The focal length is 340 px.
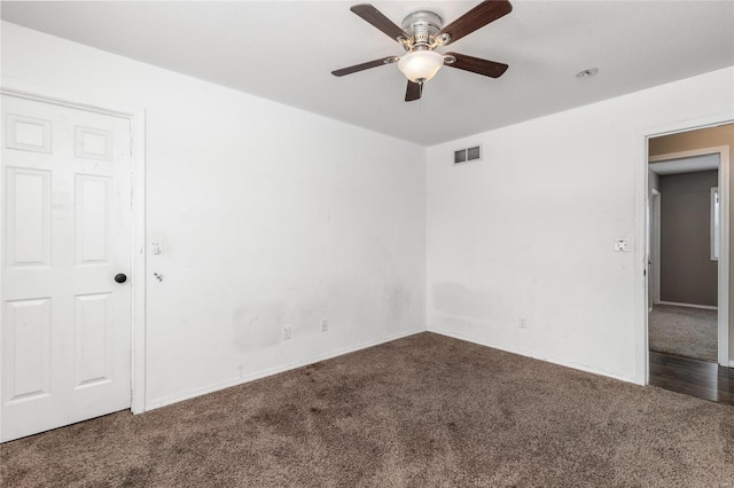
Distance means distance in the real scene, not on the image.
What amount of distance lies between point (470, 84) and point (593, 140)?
4.61 feet

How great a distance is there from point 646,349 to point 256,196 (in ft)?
11.9

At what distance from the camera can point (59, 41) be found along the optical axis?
2166 millimetres

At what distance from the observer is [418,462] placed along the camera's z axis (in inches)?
73.7

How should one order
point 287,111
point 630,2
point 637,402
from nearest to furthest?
point 630,2 < point 637,402 < point 287,111

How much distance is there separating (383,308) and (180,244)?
2325 mm

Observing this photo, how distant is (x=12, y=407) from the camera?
6.84ft

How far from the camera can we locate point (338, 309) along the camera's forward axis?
3.65m

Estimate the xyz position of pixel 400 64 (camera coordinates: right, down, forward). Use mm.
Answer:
(182, -967, 1820)

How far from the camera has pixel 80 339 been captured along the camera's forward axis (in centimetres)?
231

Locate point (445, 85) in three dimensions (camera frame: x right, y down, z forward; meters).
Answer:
(0.64, -1.30, 2.76)

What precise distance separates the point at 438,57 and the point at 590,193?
2325 mm

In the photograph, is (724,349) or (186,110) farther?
(724,349)

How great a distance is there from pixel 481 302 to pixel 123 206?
363 cm

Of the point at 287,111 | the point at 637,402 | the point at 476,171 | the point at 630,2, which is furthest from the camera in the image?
the point at 476,171

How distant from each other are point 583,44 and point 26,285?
3870 millimetres

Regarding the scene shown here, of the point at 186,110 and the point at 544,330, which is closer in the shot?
the point at 186,110

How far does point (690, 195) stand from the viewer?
612cm

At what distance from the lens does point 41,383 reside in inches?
85.8

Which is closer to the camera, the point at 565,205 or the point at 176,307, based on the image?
the point at 176,307

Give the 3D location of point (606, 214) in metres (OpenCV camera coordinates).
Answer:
(2.21, -0.27, 3.12)

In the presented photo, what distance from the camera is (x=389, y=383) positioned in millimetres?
2918

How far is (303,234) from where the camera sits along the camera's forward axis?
3.37m
